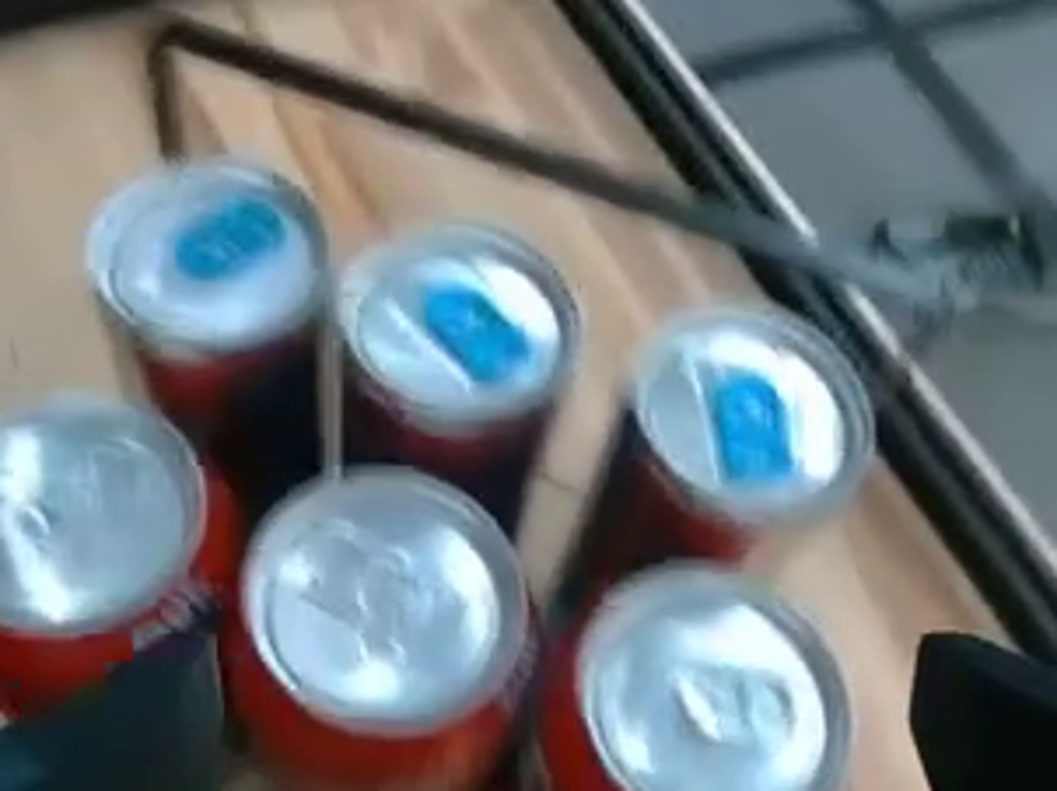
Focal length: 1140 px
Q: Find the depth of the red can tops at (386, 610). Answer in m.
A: Roughly 0.224 m from the viewpoint.
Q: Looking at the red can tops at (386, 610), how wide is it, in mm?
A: Around 60 mm, I'd say.
